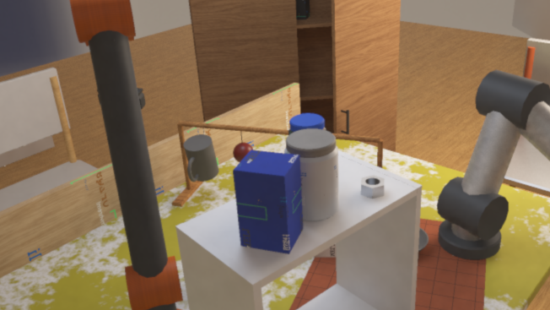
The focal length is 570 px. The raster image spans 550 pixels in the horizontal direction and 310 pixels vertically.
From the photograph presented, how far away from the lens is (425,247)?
1.347m

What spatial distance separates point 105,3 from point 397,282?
72.0 centimetres

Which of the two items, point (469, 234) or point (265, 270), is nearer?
point (265, 270)

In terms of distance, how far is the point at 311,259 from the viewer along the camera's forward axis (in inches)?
52.64

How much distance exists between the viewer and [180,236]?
0.897 m

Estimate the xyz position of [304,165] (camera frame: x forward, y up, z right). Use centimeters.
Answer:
(83.5, -1.6, 4.4)

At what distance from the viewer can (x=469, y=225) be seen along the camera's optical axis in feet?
4.138

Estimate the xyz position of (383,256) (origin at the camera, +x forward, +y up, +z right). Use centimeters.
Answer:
(108.1, -19.4, 20.8)

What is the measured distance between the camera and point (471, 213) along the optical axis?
1249mm

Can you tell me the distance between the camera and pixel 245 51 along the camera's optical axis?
2.249 metres

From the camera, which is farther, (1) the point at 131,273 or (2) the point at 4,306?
(2) the point at 4,306

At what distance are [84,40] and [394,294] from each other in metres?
0.728

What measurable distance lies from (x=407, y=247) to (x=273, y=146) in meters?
0.931

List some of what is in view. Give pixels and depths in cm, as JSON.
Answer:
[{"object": "mug", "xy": [201, 158], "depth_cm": 150.8}, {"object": "nut", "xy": [372, 187], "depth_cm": 92.7}, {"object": "jar", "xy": [316, 171], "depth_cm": 83.8}, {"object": "ball", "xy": [241, 151], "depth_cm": 150.8}]

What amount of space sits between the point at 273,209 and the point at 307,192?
8.7 centimetres

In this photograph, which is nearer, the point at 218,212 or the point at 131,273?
the point at 218,212

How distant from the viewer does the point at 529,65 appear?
2.174 metres

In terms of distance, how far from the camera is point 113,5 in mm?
925
